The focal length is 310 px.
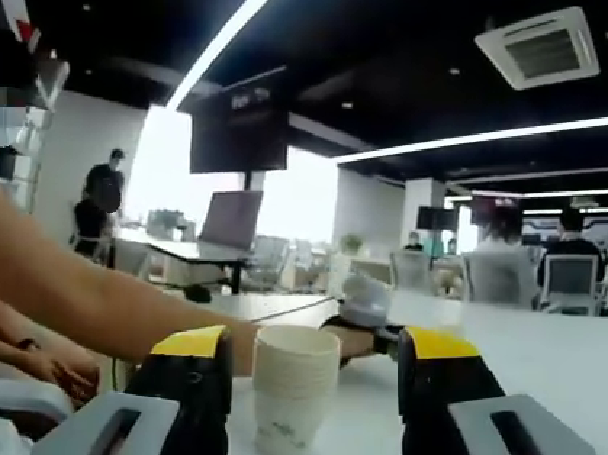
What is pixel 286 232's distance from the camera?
5.76 meters

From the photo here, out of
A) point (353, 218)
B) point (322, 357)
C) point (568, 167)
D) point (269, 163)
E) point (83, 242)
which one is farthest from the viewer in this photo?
point (353, 218)

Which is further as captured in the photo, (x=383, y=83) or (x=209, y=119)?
(x=383, y=83)

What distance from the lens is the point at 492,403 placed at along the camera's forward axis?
0.184 feet

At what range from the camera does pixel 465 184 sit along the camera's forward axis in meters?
5.84

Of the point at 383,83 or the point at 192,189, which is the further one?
the point at 192,189

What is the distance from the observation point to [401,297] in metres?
1.25

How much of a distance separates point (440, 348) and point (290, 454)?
233mm

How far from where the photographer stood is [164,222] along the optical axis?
2.96 m

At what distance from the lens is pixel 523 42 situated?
1599 mm

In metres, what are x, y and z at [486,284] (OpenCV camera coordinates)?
(0.959, 0.327, 1.404)

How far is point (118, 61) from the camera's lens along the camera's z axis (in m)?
3.19

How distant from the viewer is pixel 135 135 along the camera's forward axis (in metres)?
4.52

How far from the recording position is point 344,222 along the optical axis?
624.1 centimetres

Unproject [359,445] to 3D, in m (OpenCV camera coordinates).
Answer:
(0.056, 0.233, 0.261)

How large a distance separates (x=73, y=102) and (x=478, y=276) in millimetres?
5644

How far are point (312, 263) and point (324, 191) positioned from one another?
1.86m

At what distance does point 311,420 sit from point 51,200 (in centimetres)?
512.0

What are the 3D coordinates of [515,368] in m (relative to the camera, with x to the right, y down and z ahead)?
(0.384, 0.275, 0.424)

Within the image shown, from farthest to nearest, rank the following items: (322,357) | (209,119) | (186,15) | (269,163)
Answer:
1. (186,15)
2. (209,119)
3. (269,163)
4. (322,357)

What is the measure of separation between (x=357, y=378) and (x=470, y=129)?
4.50m

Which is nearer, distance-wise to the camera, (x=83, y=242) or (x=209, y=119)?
(x=209, y=119)

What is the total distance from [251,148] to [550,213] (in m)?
6.40
